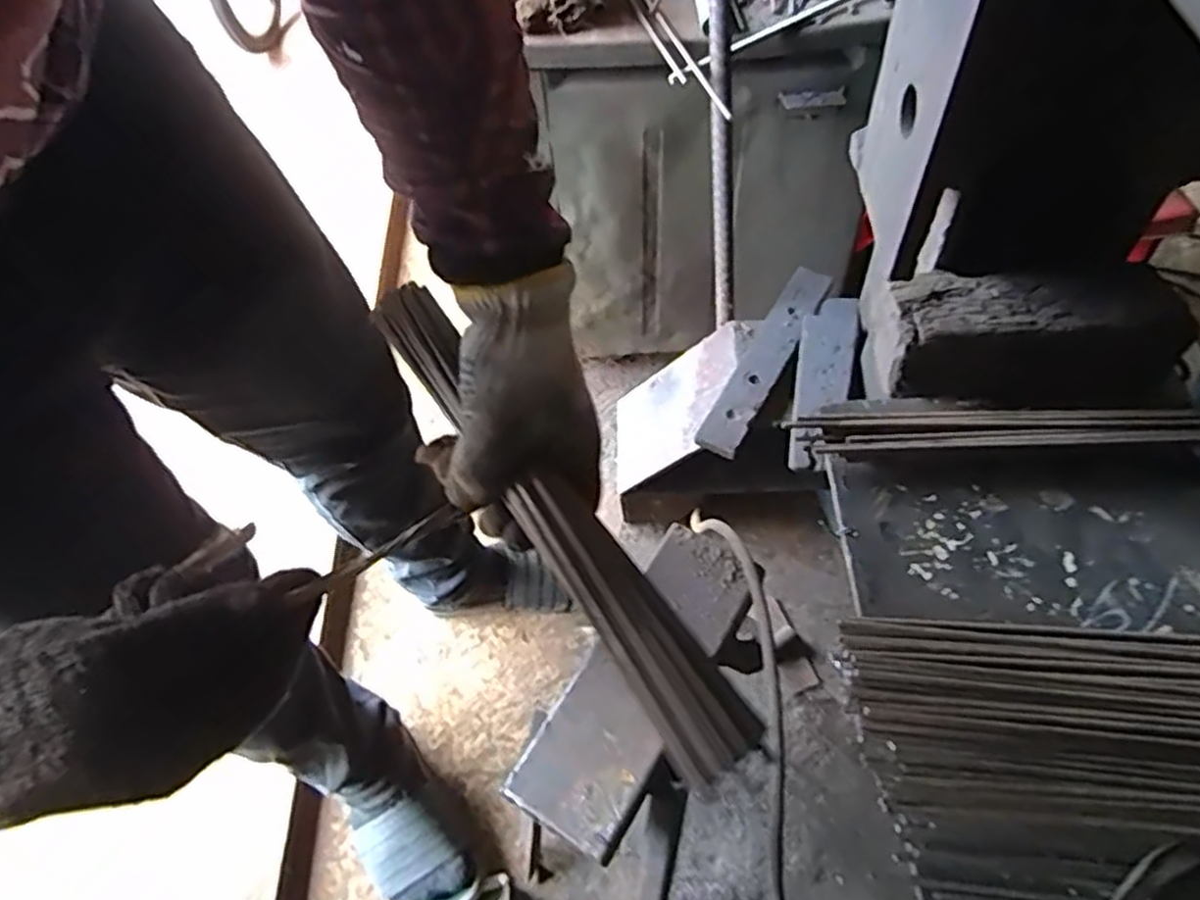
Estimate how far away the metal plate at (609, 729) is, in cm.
65.2
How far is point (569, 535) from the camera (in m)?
0.389
